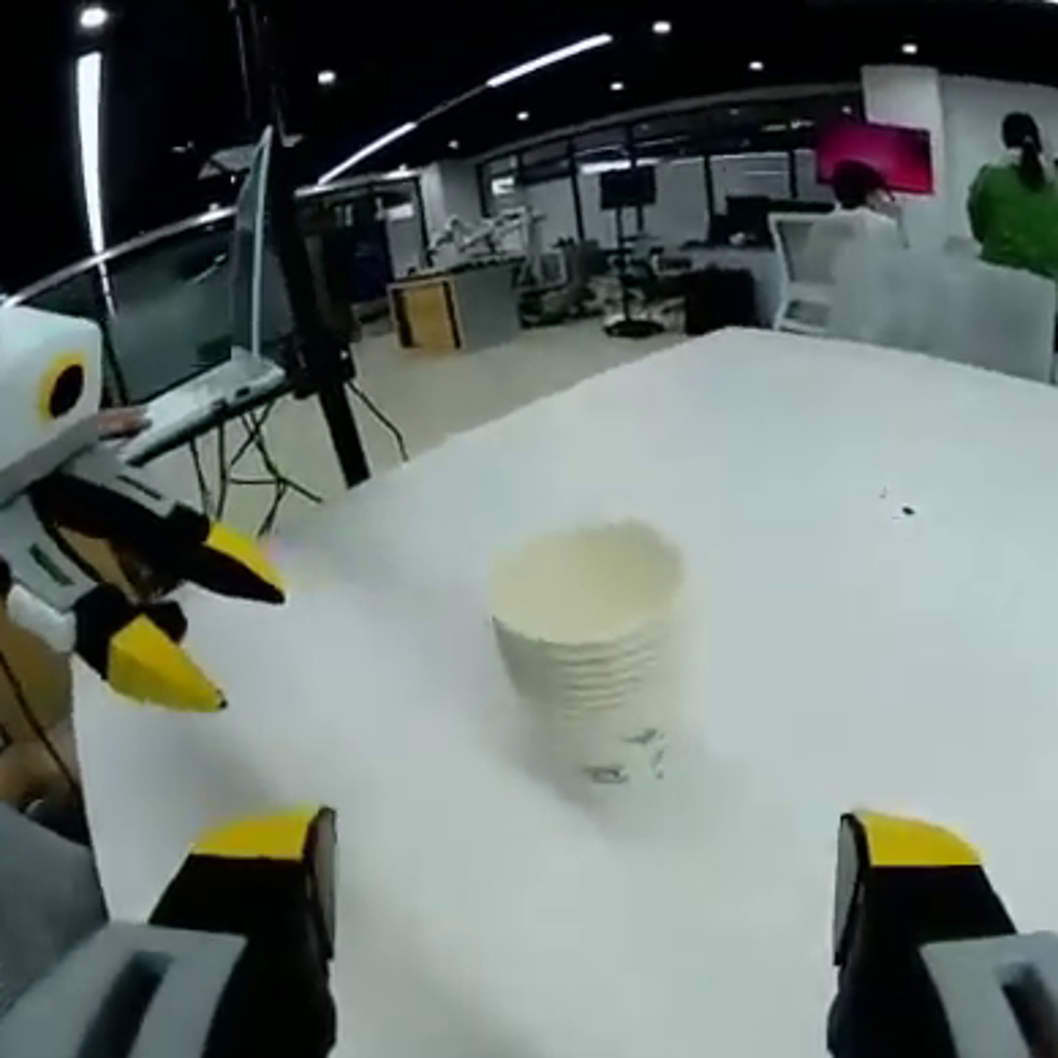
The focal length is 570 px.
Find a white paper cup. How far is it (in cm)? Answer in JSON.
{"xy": [588, 596], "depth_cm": 20.3}
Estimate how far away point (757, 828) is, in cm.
22.1
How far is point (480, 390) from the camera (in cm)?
330.7
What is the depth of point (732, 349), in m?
0.933
